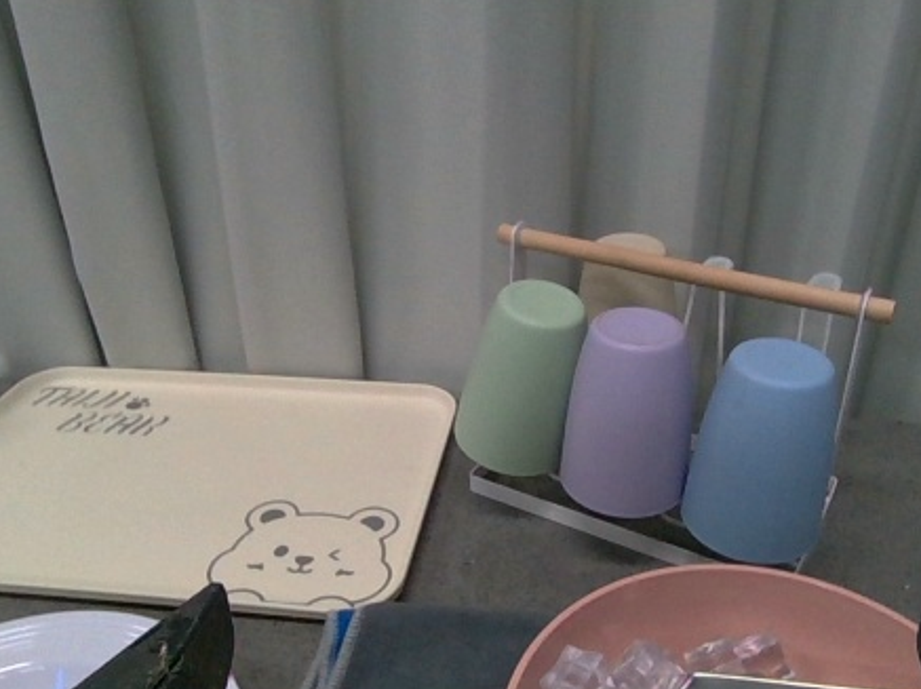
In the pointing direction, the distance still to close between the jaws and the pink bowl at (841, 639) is 0.198 metres.
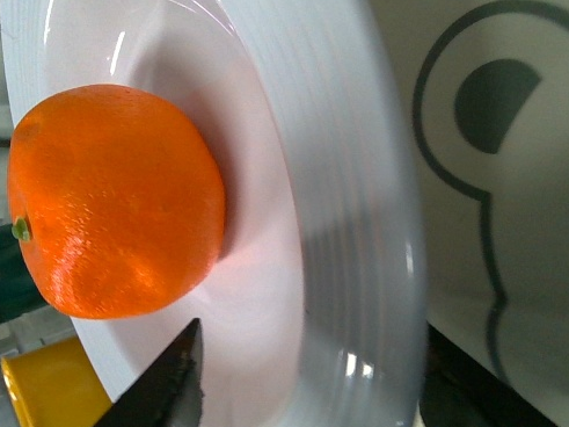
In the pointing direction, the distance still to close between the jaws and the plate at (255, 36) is 0.016 metres.
